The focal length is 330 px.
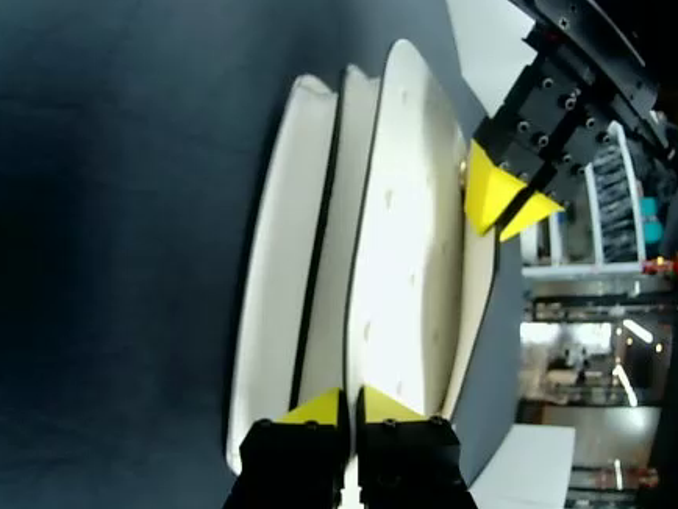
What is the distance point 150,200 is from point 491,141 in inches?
5.56

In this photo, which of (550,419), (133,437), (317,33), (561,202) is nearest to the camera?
(133,437)

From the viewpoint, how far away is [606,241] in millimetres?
1813

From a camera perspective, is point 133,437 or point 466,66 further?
point 466,66

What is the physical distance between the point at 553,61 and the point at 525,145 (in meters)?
0.04

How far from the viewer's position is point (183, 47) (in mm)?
112

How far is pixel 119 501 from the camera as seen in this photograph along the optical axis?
0.252 ft

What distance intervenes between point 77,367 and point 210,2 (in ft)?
0.55

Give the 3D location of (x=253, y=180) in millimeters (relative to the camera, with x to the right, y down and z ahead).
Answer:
(-38, -33, 142)

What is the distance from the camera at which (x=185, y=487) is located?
10.0 centimetres

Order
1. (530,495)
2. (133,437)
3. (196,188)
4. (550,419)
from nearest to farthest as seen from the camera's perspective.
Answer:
(133,437) → (196,188) → (530,495) → (550,419)

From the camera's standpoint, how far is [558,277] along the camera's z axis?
1927mm

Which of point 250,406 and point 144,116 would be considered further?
point 250,406

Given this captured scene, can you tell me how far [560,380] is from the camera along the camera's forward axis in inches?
114.25

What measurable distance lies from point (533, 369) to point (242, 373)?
156.83 inches

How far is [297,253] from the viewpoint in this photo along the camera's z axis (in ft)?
0.49

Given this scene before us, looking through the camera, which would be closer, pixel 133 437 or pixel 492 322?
pixel 133 437

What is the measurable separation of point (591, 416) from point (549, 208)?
12.734 ft

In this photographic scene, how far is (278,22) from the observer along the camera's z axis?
154 mm

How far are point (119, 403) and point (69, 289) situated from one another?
0.04 metres

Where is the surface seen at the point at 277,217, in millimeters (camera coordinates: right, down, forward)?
(-27, -16, 144)

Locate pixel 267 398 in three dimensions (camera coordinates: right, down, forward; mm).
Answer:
(-30, 60, 127)

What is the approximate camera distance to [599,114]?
0.11 meters
